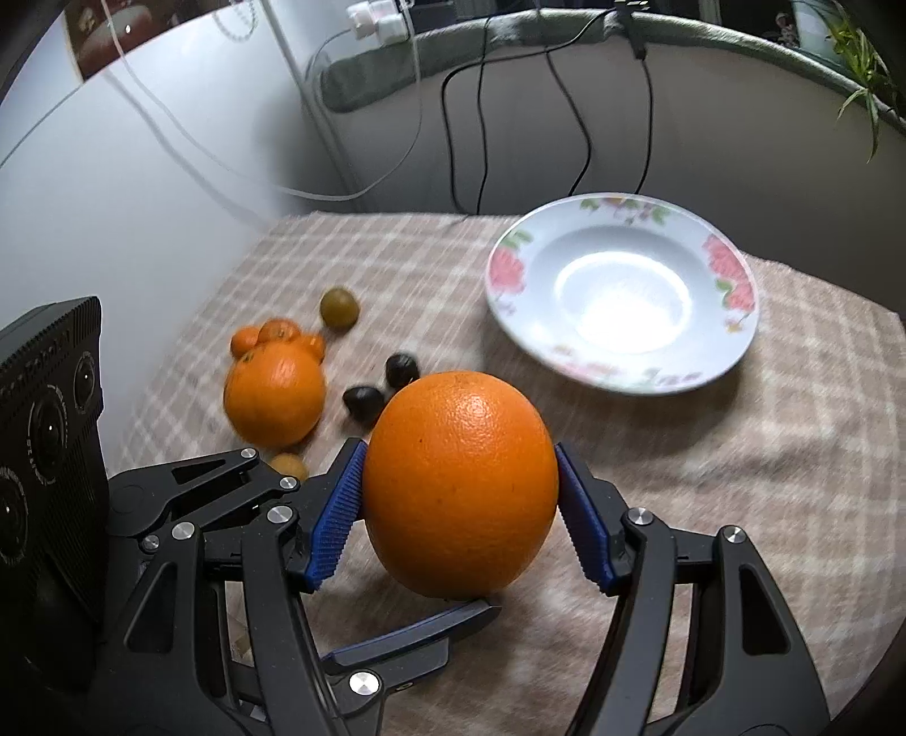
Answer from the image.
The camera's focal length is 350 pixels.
greater camera distance (the small yellow-orange fruit at (289, 465), the large orange):
The small yellow-orange fruit.
point-to-point distance the checked tablecloth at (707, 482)–the large orange at (458, 482):
13.9 centimeters.
the checked tablecloth depth estimate:
13.3 centimeters.
estimated width of the green fruit at (339, 308):
3.2 centimeters.
